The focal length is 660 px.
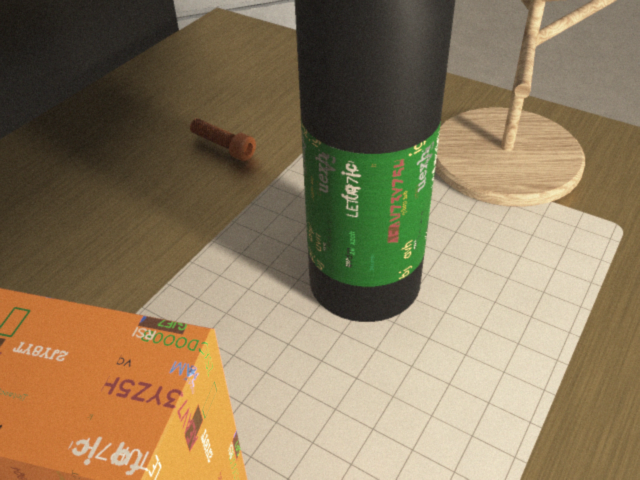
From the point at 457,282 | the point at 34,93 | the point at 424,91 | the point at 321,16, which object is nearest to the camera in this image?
the point at 321,16

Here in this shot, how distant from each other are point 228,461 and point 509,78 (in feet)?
7.346

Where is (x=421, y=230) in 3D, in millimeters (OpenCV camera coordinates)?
(69, -6, 449)

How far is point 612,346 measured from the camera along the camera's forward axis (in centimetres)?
47.0

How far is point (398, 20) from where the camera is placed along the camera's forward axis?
32.8 cm

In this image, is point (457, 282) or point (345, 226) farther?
point (457, 282)

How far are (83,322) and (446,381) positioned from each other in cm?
28.7

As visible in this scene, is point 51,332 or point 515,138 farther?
point 515,138

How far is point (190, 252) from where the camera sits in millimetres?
548

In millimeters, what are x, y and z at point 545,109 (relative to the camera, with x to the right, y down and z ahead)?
(235, -136, 687)

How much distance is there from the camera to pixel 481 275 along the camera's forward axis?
52.1 cm

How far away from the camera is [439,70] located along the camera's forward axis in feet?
1.195

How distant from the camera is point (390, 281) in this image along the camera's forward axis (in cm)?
46.2

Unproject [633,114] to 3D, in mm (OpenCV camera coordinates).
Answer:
(1009, -404, 2119)

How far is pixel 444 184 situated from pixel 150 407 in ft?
1.453

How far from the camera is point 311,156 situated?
409mm

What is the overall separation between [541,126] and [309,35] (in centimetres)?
36.4

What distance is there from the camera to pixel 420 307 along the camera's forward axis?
49.9 cm

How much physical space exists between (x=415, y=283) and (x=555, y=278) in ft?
0.387

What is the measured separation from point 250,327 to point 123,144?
27.7cm

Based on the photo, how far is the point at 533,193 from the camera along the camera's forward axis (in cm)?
56.9

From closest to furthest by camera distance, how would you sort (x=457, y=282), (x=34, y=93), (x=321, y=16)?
(x=321, y=16) < (x=457, y=282) < (x=34, y=93)

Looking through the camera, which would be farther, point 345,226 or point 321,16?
point 345,226
